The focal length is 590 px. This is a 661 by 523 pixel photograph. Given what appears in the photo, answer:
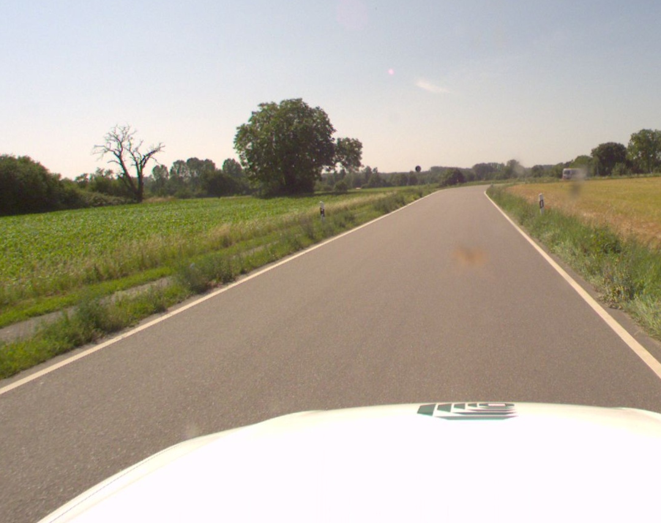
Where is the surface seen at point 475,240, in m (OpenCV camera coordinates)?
(3.75, -0.47, 14.72)

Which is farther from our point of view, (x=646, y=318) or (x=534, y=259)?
(x=534, y=259)

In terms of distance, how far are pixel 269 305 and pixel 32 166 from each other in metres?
84.0

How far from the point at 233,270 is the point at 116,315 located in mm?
3535

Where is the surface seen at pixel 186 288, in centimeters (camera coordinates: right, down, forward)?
(-202, 35, 973)

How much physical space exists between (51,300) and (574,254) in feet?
33.7

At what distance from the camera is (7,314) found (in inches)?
477

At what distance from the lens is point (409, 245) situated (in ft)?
46.6

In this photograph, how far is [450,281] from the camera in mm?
8961

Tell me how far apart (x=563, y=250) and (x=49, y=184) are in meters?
81.4

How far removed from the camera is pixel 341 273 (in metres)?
10.6

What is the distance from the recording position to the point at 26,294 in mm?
14097

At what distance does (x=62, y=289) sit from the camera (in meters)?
14.7

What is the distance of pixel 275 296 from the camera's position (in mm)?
9017

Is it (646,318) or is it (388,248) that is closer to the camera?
(646,318)

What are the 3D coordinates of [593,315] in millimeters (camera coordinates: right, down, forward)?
(2951, 630, 6302)

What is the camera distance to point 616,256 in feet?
26.4

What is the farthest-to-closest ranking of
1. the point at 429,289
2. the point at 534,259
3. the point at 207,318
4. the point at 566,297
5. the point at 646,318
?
the point at 534,259, the point at 429,289, the point at 207,318, the point at 566,297, the point at 646,318

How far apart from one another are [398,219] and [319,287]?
50.7ft

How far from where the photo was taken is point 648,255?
8796 mm

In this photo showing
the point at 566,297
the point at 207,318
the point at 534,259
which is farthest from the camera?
the point at 534,259

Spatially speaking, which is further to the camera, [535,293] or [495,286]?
[495,286]

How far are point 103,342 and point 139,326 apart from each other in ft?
2.19
